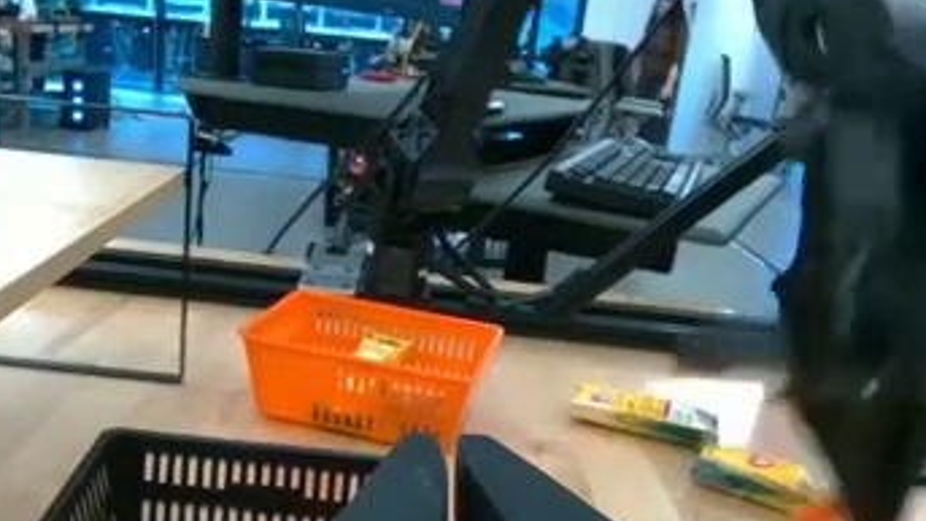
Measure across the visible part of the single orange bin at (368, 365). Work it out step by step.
Real size ≈ 14.9 cm
Edges: (242, 344), (475, 391)
Size in the image = sqrt((475 - 242)^2 + (391 - 344)^2) = 238 px
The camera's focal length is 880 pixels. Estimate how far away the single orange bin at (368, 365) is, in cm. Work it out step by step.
Distance = focal length * real size / size in the image = 880 * 14.9 / 238 = 55.1 cm
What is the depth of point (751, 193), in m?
0.862
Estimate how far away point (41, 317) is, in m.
0.710
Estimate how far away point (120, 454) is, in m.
0.411
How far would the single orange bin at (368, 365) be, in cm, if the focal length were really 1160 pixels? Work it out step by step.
Distance = focal length * real size / size in the image = 1160 * 14.9 / 238 = 72.6 cm
